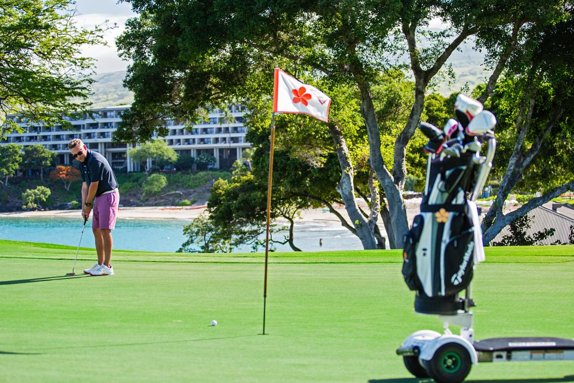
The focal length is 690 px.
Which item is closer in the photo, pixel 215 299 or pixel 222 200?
pixel 215 299

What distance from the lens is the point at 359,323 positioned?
7.02 meters

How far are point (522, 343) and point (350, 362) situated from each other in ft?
4.29

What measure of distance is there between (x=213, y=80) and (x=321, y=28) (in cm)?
500

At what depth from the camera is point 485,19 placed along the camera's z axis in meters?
20.2

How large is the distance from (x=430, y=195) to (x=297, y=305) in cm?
335

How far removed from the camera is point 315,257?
48.6 ft

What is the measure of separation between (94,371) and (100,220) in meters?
5.85

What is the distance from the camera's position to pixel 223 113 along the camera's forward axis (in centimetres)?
3044

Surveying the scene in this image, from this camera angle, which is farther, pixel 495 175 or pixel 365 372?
pixel 495 175

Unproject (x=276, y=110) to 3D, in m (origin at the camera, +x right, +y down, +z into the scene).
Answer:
(-0.11, -0.87, 7.43)

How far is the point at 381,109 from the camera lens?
33180 millimetres

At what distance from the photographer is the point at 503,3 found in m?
20.3

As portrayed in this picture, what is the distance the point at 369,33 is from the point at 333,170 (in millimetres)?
13750

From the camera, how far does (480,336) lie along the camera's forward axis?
20.3ft

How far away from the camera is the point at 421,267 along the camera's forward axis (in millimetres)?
5250

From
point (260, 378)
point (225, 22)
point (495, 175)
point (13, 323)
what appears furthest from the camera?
point (495, 175)

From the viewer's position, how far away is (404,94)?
110 feet

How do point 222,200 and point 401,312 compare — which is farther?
point 222,200

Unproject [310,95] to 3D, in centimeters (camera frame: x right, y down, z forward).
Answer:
(26, -105, 763)

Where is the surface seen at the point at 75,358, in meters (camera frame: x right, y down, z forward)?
(-1.67, 1.32, 5.50)

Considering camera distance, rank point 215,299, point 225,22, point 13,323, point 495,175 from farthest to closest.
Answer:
point 495,175 → point 225,22 → point 215,299 → point 13,323

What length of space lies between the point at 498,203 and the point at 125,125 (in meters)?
14.2
